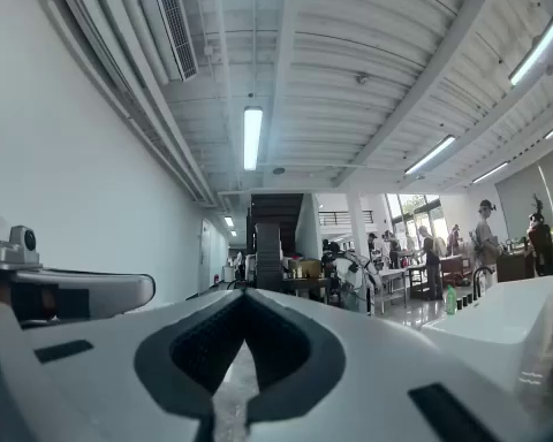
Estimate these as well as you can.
point (295, 275) to point (197, 124) depth separation:
4.1 feet
farther from lens, point (338, 251) or point (164, 299):
Point (338, 251)
point (301, 242) distance to camera:
15.2 feet
